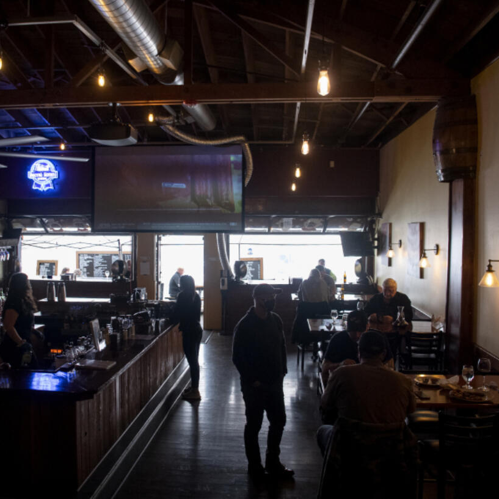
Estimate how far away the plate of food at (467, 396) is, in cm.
363.3
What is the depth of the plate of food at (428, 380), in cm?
402.7
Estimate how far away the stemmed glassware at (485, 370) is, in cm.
379.3
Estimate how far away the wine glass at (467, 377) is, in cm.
383.4
